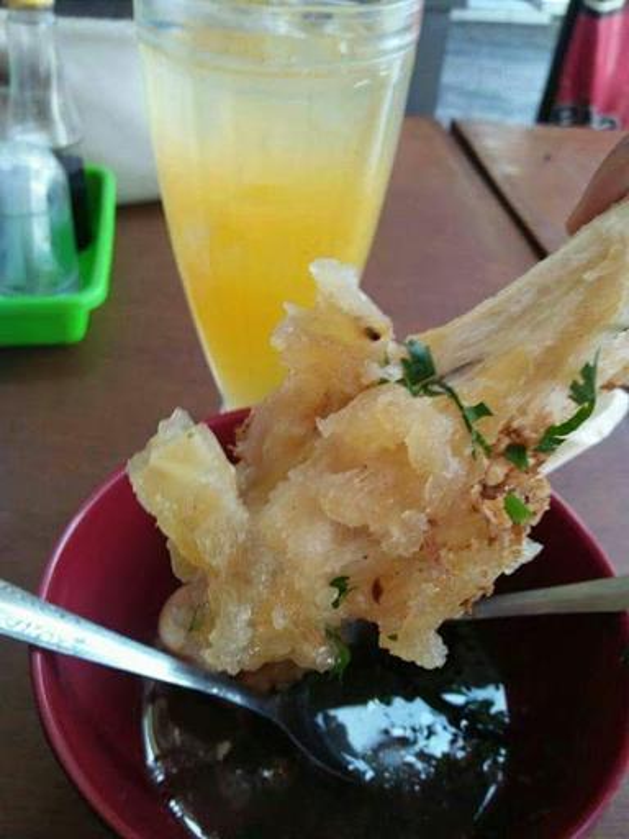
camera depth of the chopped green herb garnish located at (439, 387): 27.1 cm.
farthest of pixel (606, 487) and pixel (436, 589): Pixel (606, 487).
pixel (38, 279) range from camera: 39.0 cm.
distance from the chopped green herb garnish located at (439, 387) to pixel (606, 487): 10.0 cm.
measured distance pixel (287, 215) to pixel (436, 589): 10.7 cm.
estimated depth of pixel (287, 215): 33.2 cm.
